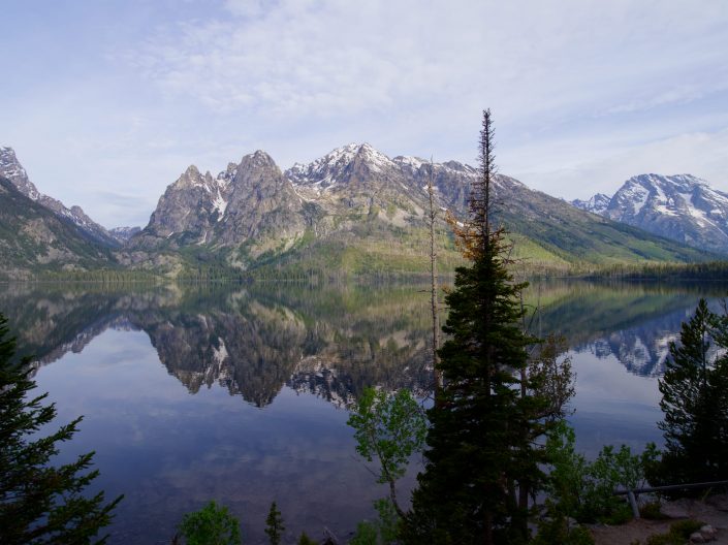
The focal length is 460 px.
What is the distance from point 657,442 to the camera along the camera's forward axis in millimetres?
49375

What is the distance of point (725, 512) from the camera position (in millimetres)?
25781

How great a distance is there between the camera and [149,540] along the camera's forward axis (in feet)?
110

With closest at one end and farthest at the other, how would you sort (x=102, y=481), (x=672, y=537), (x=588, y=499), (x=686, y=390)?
(x=672, y=537) → (x=588, y=499) → (x=686, y=390) → (x=102, y=481)

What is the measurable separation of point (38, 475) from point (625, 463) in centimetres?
3240

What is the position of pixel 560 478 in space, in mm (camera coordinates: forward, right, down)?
(26172, 11184, 11743)

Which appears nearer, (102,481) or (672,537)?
(672,537)

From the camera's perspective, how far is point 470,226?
30.2 m

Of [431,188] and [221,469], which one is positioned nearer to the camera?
[431,188]

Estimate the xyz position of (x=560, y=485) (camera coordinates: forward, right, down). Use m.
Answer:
(24.58, 10.50, 11.41)

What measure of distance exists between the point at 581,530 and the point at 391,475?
17.2m

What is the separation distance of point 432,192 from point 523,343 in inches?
778

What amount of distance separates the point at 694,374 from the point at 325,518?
2957cm

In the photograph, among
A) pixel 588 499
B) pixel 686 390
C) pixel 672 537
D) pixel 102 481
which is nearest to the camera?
pixel 672 537

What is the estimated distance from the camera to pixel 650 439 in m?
50.7

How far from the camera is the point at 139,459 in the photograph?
4928cm

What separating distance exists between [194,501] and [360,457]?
16.1 m

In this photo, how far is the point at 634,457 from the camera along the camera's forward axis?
31.2m

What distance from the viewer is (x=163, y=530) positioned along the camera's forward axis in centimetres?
3503

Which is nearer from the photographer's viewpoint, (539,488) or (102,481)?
(539,488)

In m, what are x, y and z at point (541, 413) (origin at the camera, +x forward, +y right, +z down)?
(47.06, 18.21, 14.45)

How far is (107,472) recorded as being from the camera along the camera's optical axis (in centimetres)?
4603

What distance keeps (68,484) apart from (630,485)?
32310 millimetres
